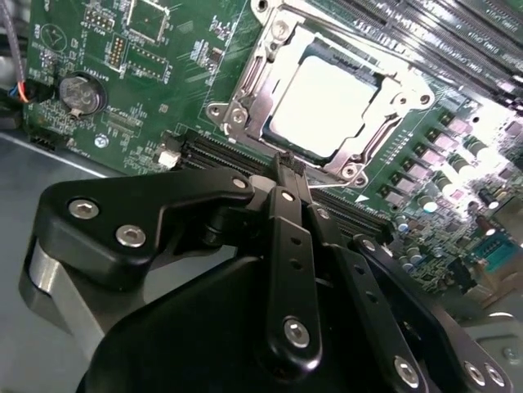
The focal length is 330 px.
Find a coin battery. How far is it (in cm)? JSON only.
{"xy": [79, 92], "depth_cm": 16.5}
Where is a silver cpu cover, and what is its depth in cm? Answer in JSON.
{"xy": [245, 78], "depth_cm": 15.8}
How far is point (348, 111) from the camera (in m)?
0.164
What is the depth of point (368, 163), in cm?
18.2
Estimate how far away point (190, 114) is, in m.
0.176
